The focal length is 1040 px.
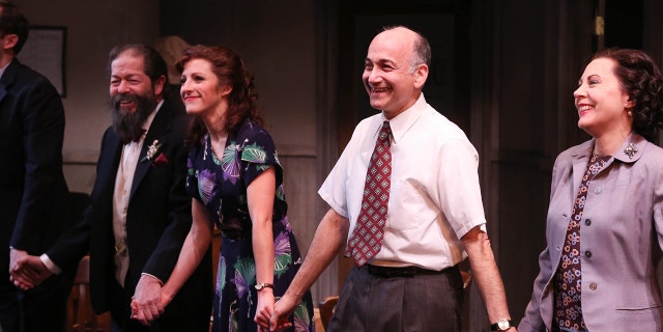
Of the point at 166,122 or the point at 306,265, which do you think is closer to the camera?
the point at 306,265

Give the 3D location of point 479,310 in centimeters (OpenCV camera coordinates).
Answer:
(93, 91, 650)

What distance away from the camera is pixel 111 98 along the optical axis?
3.71 meters

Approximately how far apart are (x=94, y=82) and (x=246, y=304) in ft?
11.7

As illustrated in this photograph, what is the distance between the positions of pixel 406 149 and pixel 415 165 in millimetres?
59

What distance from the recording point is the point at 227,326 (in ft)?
10.9

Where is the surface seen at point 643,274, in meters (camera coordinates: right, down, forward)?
(0.81, 0.28, 2.69)

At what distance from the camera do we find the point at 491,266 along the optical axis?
2.75 metres

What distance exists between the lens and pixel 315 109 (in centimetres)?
680

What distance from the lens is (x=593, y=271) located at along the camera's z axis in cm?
272

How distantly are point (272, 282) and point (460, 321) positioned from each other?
24.1 inches

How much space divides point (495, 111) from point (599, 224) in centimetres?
380

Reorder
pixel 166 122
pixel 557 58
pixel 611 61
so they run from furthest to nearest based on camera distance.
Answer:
pixel 557 58, pixel 166 122, pixel 611 61

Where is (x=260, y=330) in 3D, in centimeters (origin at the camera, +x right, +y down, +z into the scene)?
(-21, 50, 313)

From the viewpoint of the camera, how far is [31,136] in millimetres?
3871

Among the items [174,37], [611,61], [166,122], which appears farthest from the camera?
[174,37]

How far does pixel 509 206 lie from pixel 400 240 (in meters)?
3.53

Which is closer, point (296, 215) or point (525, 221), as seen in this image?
point (525, 221)

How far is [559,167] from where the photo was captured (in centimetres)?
296

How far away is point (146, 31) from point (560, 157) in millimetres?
4022

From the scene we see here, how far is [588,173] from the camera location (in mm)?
2850

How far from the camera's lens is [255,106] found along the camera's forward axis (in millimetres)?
3375

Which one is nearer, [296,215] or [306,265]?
[306,265]
